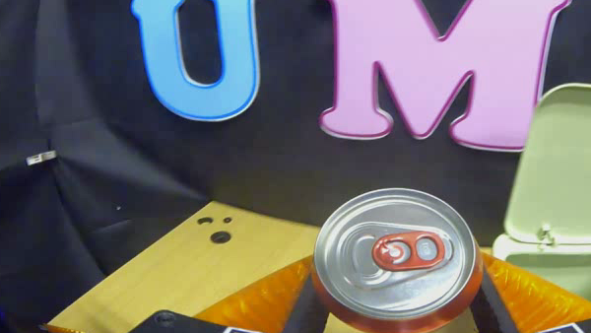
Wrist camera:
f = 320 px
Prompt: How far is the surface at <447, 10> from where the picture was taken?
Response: About 318 millimeters

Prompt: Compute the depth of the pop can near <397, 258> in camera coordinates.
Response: About 95 millimeters

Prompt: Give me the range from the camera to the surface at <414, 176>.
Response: About 505 millimeters

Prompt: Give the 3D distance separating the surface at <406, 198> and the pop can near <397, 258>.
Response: About 25 millimeters

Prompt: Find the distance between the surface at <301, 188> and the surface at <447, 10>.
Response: About 465 millimeters

